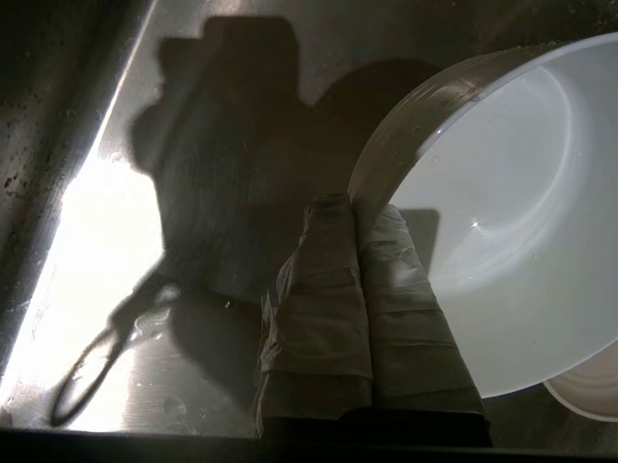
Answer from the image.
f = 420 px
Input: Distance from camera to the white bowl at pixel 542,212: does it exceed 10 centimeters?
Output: Yep
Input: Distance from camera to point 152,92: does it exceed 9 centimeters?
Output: Yep
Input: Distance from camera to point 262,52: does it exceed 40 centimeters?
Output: Nope
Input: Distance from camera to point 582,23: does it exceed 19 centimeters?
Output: Yep
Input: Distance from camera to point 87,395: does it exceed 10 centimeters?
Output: Yep
